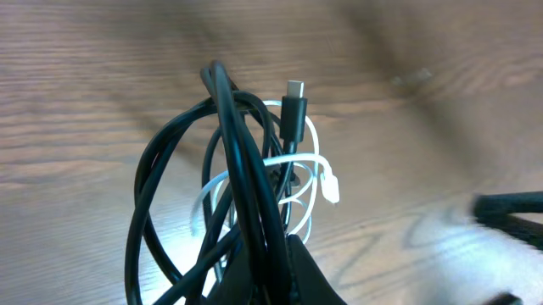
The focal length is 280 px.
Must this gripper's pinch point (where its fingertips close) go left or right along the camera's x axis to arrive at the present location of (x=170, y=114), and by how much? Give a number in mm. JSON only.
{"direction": "left", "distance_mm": 116}

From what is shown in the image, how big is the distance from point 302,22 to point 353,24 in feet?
0.27

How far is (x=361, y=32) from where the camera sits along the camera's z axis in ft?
1.33

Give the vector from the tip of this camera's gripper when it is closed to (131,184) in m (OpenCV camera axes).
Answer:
(-0.154, 0.000, 0.203)

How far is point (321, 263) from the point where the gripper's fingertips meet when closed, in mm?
315

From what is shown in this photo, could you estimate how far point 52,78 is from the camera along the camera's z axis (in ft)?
0.90

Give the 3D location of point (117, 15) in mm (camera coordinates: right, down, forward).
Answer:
(-168, -148, 294)

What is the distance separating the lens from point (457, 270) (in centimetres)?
47.2

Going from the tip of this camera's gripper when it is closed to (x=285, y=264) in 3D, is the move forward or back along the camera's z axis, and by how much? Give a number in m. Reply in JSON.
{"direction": "back", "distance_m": 0.023}

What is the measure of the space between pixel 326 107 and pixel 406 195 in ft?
0.64

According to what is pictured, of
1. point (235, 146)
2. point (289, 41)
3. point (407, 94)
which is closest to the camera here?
point (235, 146)

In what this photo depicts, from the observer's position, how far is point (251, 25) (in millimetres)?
346

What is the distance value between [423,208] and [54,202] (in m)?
0.50

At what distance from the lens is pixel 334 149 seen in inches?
15.23

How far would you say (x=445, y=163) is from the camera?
46.2cm

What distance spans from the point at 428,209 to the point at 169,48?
448 mm

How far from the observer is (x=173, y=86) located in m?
0.31

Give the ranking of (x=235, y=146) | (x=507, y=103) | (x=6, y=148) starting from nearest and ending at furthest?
(x=235, y=146), (x=6, y=148), (x=507, y=103)

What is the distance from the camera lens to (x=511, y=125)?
52.3 cm

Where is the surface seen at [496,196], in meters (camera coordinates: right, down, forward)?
(0.131, 0.026, 0.160)

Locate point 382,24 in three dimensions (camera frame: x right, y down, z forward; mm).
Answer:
(165, -196, 418)

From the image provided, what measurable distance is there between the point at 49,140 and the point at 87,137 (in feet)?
0.11

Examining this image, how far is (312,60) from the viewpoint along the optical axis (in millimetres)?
375

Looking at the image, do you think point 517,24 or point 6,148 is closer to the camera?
point 6,148

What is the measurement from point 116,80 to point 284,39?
208 mm

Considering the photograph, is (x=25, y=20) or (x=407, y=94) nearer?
(x=25, y=20)

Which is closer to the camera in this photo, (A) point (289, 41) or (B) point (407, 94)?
(A) point (289, 41)
